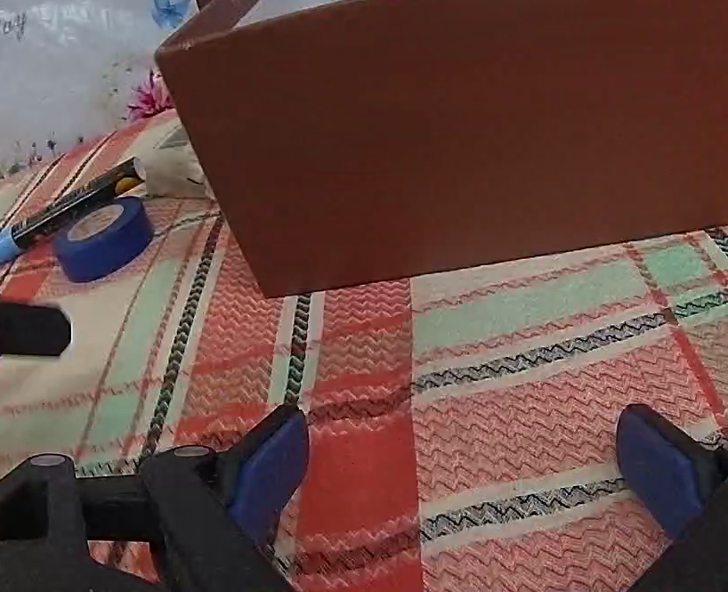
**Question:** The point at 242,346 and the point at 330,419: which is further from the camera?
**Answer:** The point at 242,346.

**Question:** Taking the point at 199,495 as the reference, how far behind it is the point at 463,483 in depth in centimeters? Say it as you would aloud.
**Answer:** Seven centimetres.

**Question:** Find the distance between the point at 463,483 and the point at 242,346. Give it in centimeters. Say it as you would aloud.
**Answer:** Eleven centimetres.

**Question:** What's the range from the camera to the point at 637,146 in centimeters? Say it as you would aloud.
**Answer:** Nineteen centimetres.

